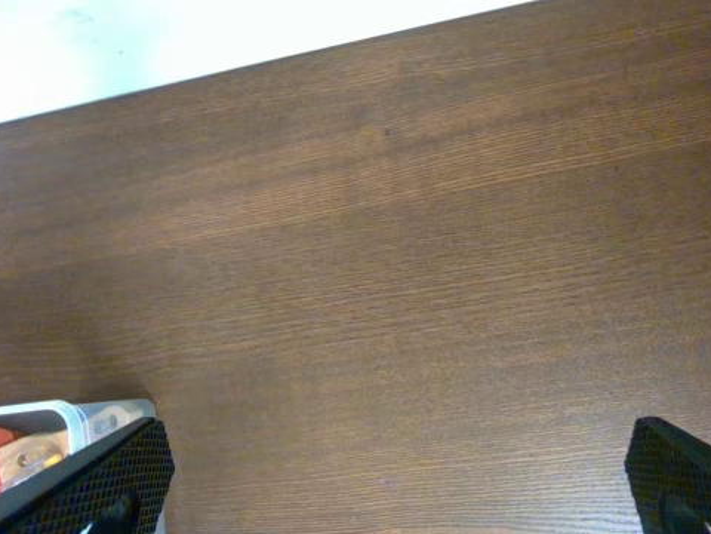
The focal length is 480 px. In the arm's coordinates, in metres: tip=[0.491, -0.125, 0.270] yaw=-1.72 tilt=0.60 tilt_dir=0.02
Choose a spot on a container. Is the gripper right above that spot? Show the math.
Container: at (89, 422)
Going straight down, the gripper lands at: (437, 367)
Offset right in the image ≈ -0.235 m
Offset up in the image ≈ -0.035 m
Image right, in the arm's axes = (cos(yaw), sin(yaw)) = (cos(-1.72), sin(-1.72)) = (-0.149, -0.989)
Image up, in the arm's axes = (-sin(yaw), cos(yaw)) = (0.989, -0.149)
Move = offset right · image right + offset up · image up = -0.235 · (-0.149, -0.989) + (-0.035) · (0.989, -0.149) = (0.000, 0.238) m
Target = tip + move = (0.491, -0.125) + (0.000, 0.238) = (0.491, 0.113) m
Distance to move = √(0.000² + 0.238²) = 0.238 m
Lined up (within 0.02 m)? 0.238 ≥ 0.02, so no
